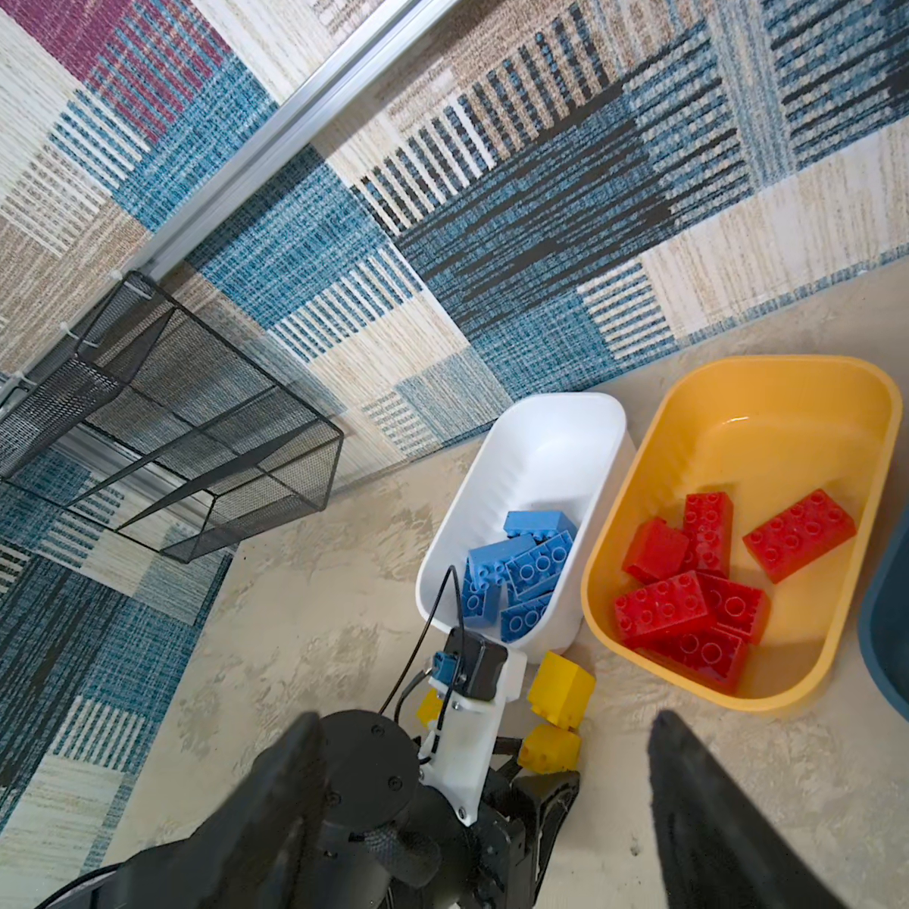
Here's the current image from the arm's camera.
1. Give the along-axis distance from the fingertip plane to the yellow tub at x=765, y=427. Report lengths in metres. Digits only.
0.335
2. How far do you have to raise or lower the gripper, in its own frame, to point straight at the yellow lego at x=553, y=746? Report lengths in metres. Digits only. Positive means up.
-0.260
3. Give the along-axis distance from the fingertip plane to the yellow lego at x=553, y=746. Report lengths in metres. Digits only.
0.178
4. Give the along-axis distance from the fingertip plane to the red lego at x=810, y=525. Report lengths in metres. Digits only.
0.231
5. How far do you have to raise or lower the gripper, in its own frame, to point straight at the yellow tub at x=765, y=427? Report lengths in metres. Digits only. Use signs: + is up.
-0.094
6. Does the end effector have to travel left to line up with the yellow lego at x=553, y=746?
No.
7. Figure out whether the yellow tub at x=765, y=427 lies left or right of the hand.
right
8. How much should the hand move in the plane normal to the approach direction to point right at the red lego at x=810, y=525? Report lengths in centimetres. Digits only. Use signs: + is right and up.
+22.9, -11.7
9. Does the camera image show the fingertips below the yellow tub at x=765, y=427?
Yes.
